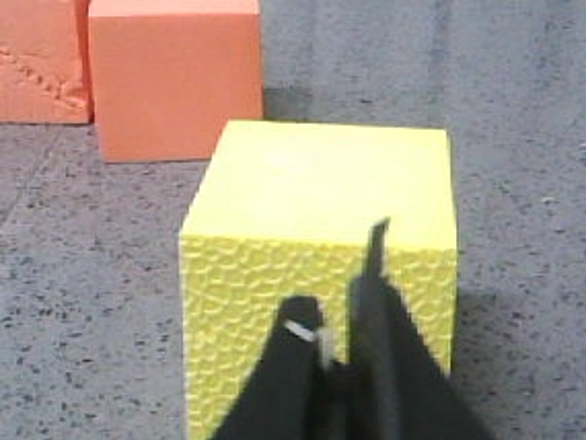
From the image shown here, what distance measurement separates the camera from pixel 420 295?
22.1 centimetres

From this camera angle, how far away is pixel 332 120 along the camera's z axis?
0.420 metres

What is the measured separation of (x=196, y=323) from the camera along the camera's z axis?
0.763ft

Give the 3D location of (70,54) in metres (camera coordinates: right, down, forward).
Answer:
(-0.089, -0.066, 0.402)

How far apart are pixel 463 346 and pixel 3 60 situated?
22.4 cm

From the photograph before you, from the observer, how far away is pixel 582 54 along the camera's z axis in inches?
19.21

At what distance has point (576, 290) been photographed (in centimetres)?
30.8

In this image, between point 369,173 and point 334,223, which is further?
point 369,173

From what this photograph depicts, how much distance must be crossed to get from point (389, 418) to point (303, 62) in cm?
40.5

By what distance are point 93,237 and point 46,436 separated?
0.094 meters

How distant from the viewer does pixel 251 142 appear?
261 mm

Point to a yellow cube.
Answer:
(325, 270)

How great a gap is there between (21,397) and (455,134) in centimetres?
20.8

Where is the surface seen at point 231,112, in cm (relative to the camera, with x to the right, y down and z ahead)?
(-2.3, -4.0, 37.9)

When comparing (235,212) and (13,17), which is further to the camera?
(13,17)

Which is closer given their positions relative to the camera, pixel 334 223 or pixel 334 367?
pixel 334 367

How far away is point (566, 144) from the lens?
1.307 ft

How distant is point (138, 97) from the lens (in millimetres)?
373
